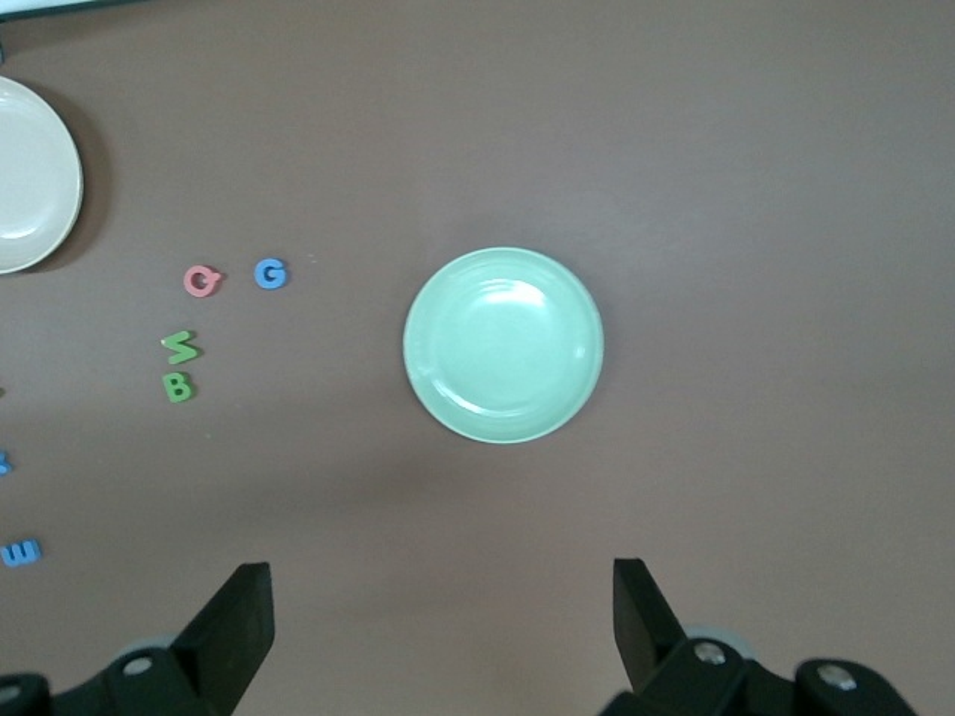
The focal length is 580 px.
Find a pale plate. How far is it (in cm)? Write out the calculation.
Position in the image: (41, 175)
Edge pixels: (41, 99), (41, 260)
Apparent span = 260 − 99 = 161 px
True span ≈ 16.0 cm
Distance = focal length × true span ÷ apparent span = 580 × 16.0 ÷ 161 = 57.6 cm
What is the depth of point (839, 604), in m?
0.618
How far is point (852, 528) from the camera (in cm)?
61.0
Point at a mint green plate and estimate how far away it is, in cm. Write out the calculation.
Position in the image: (502, 328)
Edge pixels: (405, 345), (602, 345)
Apparent span = 602 − 405 = 197 px
True span ≈ 19.9 cm
Distance = focal length × true span ÷ apparent span = 580 × 19.9 ÷ 197 = 58.6 cm
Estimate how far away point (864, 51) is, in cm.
56.4
